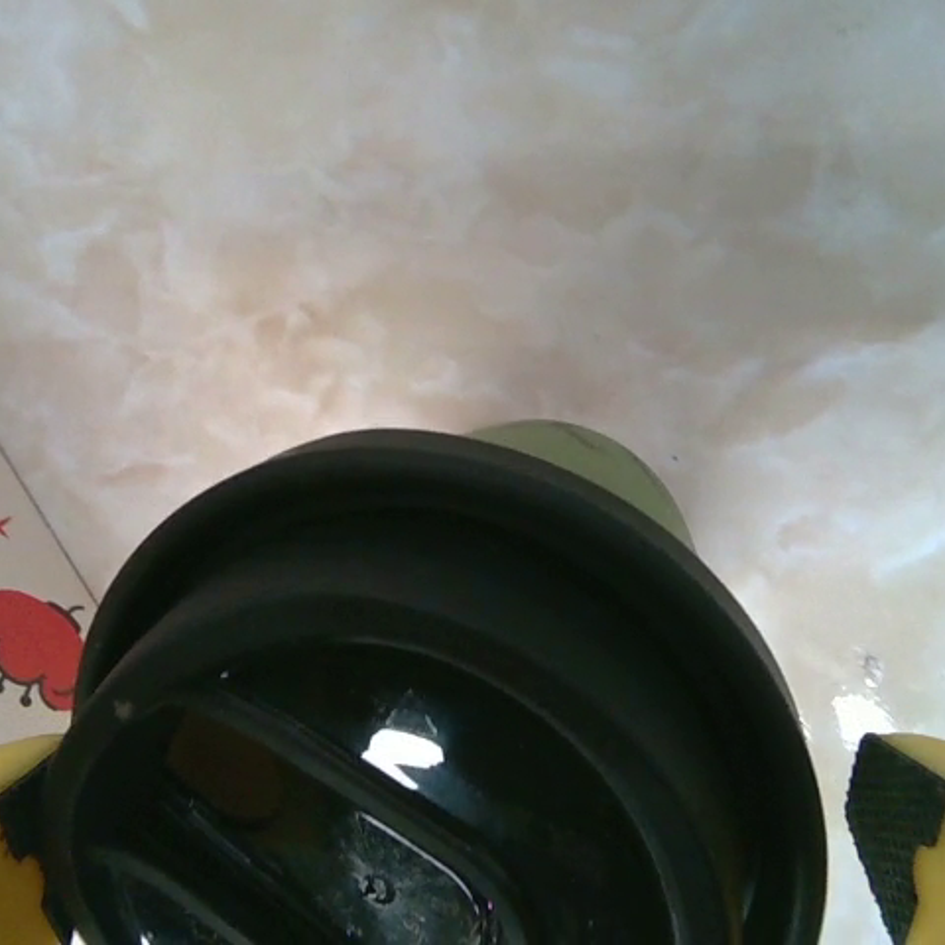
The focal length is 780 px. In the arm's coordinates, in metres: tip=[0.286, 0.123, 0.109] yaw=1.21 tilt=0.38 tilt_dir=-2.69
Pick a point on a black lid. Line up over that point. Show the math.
Black lid: at (414, 690)
Going straight down, the gripper lands at: (478, 773)
Gap right in the image: about -0.002 m
Gap up in the image: about 0.017 m
Image right, in the arm's axes = (cos(yaw), sin(yaw)) = (cos(1.21), sin(1.21)) = (0.353, 0.936)
Image up, in the arm's axes = (-sin(yaw), cos(yaw)) = (-0.936, 0.353)
Move = gap right * image right + gap up * image up = -0.002 * (0.353, 0.936) + 0.017 * (-0.936, 0.353) = (-0.017, 0.004) m
New position = tip + move = (0.286, 0.123) + (-0.017, 0.004) = (0.269, 0.127) m
Distance to move = sqrt((-0.017)^2 + 0.004^2) = 0.017 m
Lined up before the move (within 0.02 m)? 0.017 < 0.02, so yes
